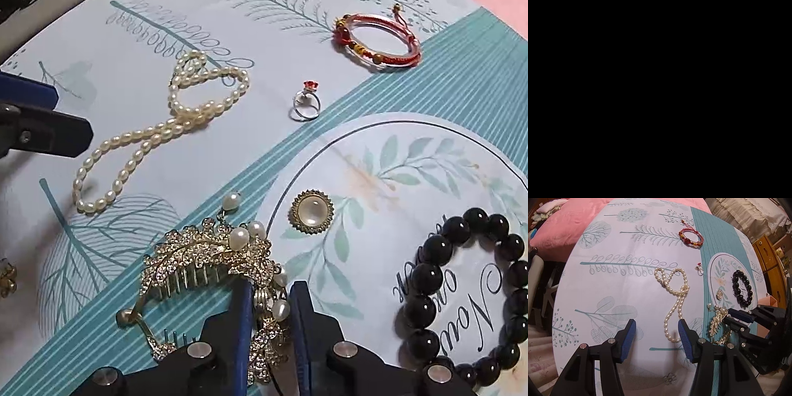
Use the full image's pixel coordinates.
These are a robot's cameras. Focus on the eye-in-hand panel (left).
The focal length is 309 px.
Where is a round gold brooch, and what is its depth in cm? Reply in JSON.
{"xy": [312, 212], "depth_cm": 14.1}
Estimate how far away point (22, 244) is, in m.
0.14
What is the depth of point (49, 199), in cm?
14.5
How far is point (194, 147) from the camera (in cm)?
15.5
